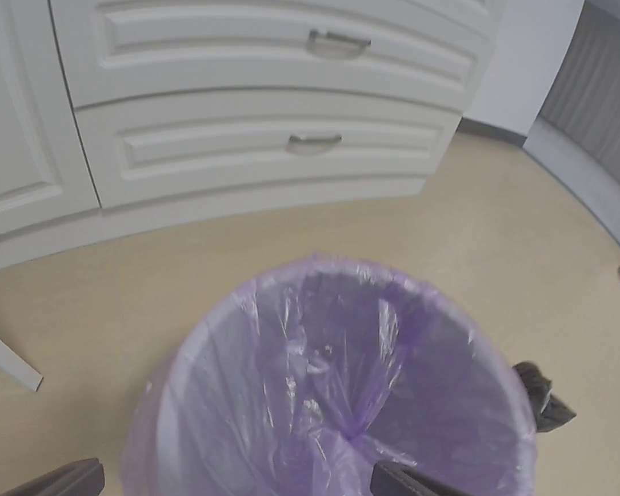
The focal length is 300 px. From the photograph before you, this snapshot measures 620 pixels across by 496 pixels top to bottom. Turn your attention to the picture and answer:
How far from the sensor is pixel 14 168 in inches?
12.31

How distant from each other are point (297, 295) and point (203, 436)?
0.122m

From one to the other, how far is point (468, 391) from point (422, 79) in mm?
594

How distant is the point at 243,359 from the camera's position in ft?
0.612

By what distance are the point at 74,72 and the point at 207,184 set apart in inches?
11.42

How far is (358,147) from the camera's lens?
0.645 m

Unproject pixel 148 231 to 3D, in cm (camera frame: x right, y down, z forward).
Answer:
(-31.2, -4.4, 53.7)

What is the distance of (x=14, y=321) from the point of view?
1.058 feet

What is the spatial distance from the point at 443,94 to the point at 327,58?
302mm

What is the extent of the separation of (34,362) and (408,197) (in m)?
0.934

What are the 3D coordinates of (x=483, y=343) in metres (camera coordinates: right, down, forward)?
(0.129, 0.062, 0.201)

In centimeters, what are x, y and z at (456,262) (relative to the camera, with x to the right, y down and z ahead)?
(34.8, 2.1, 70.1)

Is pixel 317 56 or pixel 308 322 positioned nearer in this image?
pixel 308 322

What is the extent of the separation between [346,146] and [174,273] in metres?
0.424

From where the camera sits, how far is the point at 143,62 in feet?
1.127

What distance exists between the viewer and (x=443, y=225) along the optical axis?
0.806m

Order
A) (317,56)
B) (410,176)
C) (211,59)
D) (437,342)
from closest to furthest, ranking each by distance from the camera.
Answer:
(437,342)
(211,59)
(317,56)
(410,176)

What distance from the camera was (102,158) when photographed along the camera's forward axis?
0.394 meters

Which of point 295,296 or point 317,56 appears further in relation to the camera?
point 317,56

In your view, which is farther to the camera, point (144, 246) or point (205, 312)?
point (144, 246)

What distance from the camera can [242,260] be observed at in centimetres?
53.5

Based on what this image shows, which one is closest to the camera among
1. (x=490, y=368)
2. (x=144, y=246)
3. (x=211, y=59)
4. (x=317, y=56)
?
(x=490, y=368)

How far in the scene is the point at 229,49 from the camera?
0.394 m
